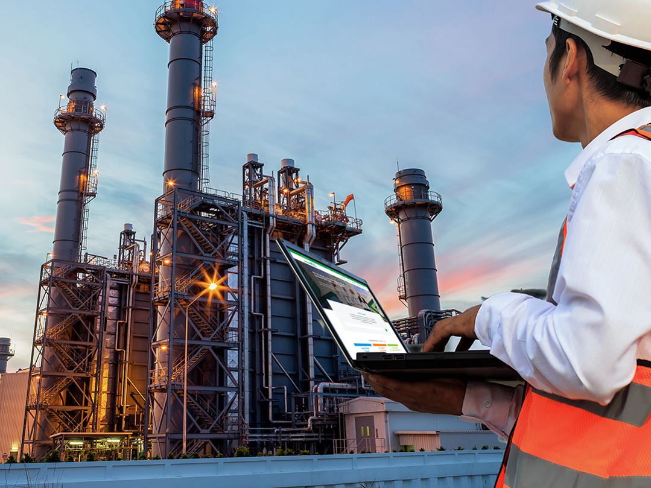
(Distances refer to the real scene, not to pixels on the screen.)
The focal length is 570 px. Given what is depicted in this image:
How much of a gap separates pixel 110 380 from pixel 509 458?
40446 millimetres

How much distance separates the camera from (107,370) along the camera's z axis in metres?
38.3

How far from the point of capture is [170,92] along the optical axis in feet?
108

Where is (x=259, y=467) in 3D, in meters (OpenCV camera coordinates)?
(-0.84, 2.88, 7.35)

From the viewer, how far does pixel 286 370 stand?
32.9 meters

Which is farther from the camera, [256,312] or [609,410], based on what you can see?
[256,312]

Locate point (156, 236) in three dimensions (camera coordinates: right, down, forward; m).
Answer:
(-8.96, -0.38, 30.52)

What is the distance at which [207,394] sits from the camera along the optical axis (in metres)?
28.9

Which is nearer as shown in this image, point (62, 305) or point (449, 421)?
point (449, 421)

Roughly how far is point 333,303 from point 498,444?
29.7 meters

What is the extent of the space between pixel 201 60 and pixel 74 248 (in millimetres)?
15504

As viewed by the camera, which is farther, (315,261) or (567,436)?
(315,261)

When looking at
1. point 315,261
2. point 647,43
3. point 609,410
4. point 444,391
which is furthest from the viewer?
point 315,261

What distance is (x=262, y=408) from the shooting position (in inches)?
1236

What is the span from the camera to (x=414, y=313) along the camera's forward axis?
127ft

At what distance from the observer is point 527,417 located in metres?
1.35

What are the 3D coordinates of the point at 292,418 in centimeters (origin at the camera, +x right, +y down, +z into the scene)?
(-176, 928, 3030)

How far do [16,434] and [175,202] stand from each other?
22.3 metres

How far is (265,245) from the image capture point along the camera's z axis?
34.9 meters

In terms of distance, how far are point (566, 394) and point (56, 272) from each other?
39374 millimetres

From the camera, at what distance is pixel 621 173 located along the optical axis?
3.95 feet

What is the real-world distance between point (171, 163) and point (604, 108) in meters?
31.6

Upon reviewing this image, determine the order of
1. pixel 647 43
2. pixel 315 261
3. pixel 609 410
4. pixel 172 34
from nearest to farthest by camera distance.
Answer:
pixel 609 410, pixel 647 43, pixel 315 261, pixel 172 34
